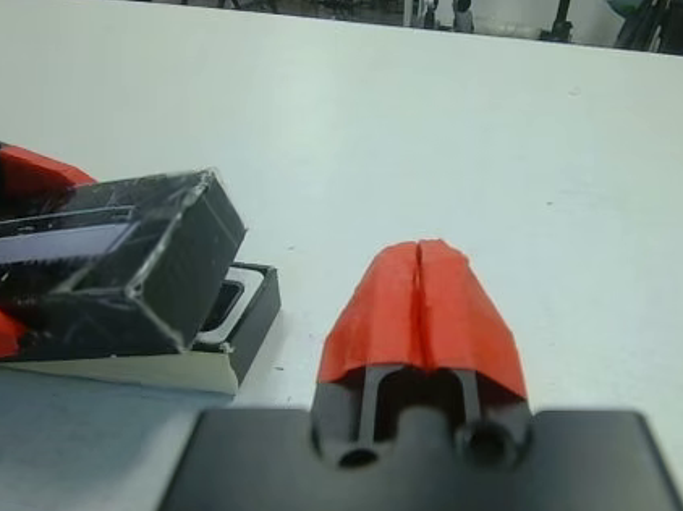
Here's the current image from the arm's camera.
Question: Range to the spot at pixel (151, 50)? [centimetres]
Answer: 51.1 centimeters

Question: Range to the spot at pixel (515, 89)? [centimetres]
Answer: 43.6 centimeters

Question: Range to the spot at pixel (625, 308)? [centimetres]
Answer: 19.8 centimeters

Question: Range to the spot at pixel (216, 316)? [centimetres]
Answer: 17.1 centimeters

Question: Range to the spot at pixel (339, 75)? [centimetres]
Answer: 46.1 centimeters

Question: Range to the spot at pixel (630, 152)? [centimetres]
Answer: 32.9 centimeters

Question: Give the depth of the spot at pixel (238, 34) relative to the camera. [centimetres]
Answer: 56.8 centimeters

